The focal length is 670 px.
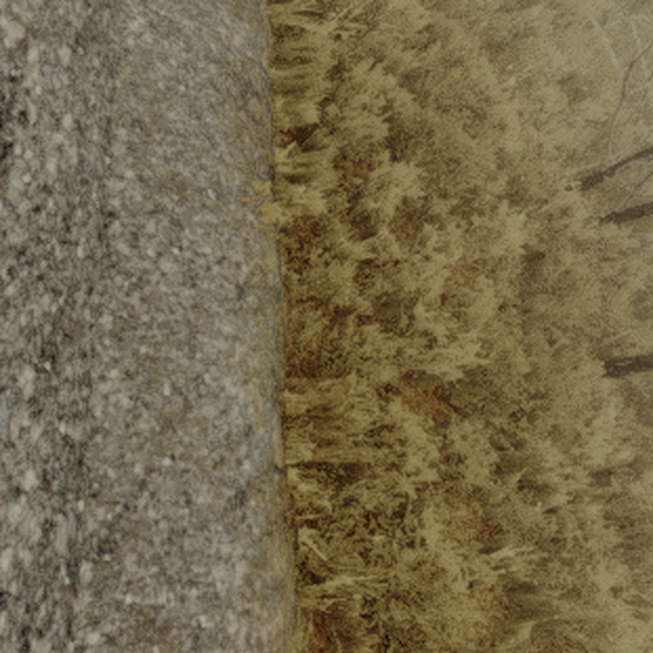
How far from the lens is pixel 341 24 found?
4.75 m

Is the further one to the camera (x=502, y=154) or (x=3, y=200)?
(x=502, y=154)

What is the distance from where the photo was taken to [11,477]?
2.37 metres

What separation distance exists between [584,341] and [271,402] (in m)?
3.26

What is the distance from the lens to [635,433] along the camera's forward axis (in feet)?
19.9

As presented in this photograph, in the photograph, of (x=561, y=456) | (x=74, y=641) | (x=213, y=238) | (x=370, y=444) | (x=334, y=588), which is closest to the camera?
(x=74, y=641)

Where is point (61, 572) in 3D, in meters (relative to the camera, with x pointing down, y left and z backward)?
(0.91, 1.00, -2.51)

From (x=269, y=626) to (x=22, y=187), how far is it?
7.24 feet

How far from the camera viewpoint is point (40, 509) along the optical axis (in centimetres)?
246

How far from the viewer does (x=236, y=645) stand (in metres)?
2.99

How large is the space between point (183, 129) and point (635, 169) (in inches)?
205

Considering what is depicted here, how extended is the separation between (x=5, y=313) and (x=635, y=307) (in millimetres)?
6369

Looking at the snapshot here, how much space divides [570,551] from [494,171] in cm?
290

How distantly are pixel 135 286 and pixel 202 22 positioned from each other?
1.81 meters

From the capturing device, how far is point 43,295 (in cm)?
260

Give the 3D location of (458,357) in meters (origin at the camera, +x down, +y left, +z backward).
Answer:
(0.16, -0.77, -4.36)

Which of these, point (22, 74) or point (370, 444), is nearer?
point (22, 74)

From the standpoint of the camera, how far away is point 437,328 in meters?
4.47

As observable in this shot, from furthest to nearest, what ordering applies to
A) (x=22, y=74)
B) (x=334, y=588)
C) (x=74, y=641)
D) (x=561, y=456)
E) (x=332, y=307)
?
1. (x=561, y=456)
2. (x=332, y=307)
3. (x=334, y=588)
4. (x=22, y=74)
5. (x=74, y=641)

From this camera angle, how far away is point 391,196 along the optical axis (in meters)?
4.80

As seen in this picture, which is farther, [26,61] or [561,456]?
[561,456]

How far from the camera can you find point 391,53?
5.56m

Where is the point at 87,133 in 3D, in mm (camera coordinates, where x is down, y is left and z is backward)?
(-922, 1141, -2978)
